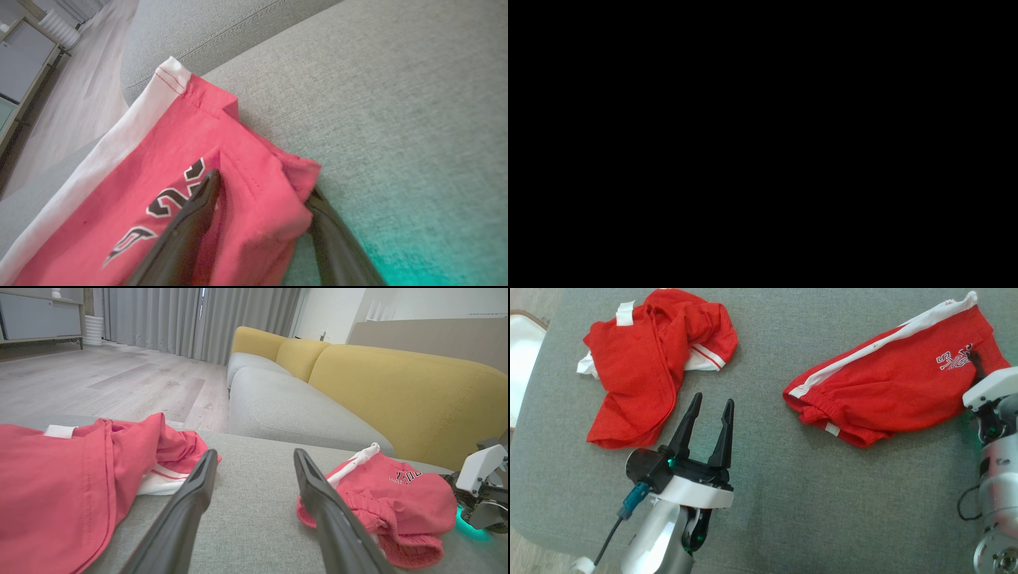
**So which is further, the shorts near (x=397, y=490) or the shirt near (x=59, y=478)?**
The shorts

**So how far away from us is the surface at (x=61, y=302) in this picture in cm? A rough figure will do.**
Around 169 centimeters

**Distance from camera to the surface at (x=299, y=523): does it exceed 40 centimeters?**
No

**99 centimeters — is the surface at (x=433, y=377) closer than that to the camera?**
Yes

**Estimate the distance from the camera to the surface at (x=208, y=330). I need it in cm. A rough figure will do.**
Around 312 centimeters

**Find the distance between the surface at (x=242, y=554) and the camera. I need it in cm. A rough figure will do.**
Around 17 centimeters

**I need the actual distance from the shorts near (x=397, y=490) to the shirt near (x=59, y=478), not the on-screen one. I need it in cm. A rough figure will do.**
Around 34 centimeters

